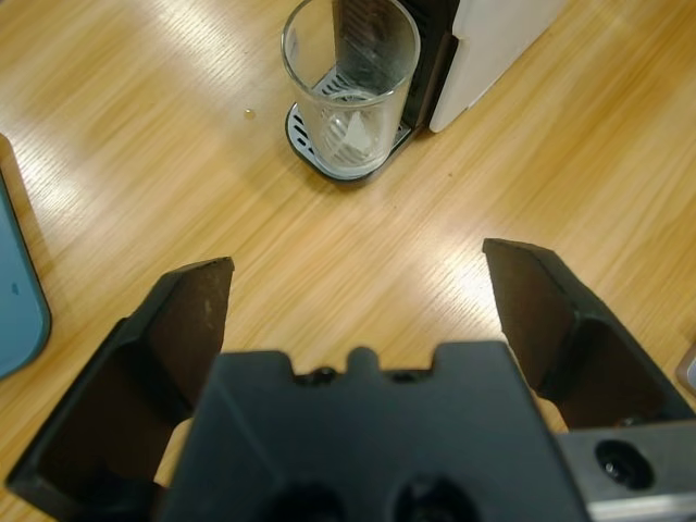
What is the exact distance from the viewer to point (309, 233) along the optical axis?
26.5 centimetres

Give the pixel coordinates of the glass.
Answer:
(350, 86)

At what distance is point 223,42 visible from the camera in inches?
11.33

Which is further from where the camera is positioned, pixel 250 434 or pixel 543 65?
pixel 543 65

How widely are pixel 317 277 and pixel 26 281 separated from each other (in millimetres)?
227

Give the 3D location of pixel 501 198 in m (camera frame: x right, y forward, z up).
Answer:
(0.124, 0.272, 0.070)

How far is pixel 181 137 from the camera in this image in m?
0.27

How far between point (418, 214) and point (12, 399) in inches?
13.83

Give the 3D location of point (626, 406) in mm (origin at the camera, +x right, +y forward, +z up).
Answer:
(56, 65, -25)

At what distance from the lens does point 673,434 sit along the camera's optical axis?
48mm

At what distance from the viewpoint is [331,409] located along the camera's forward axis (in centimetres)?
4.9

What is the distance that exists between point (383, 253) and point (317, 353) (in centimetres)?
9.6

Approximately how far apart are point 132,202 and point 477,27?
0.28 m

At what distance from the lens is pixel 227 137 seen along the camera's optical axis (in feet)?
0.90

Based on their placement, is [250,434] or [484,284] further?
[484,284]

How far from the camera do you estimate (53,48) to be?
0.28 m

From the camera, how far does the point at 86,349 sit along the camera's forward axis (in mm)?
247
